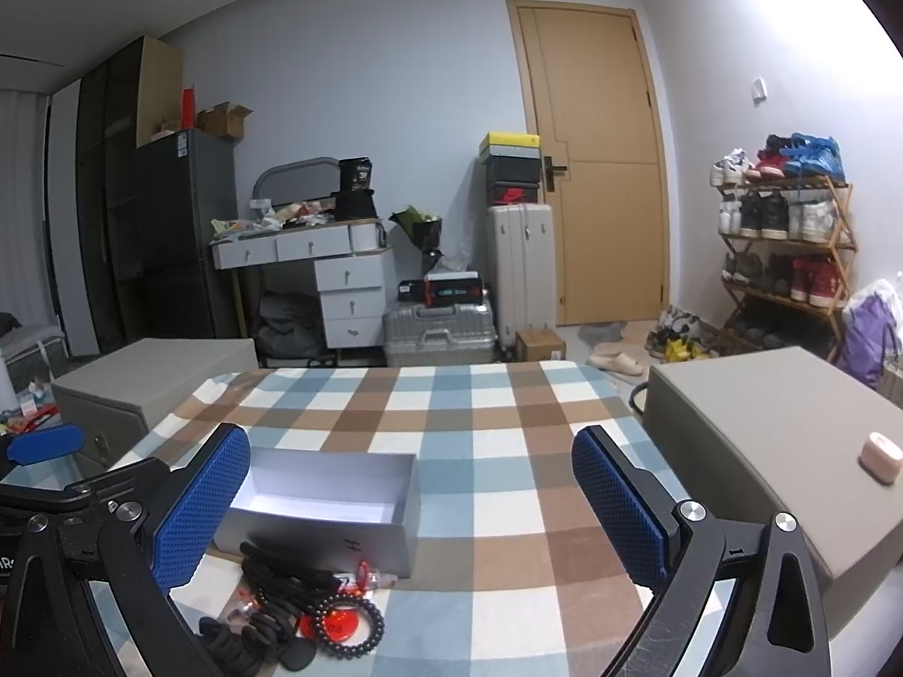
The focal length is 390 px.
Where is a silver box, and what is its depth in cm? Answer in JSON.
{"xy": [421, 335], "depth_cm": 162.6}
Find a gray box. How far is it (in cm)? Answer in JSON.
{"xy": [327, 511], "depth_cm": 33.8}
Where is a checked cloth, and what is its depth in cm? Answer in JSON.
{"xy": [519, 596], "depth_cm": 22.3}
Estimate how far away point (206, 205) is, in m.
1.922
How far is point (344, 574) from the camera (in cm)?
25.6
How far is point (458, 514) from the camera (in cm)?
32.6
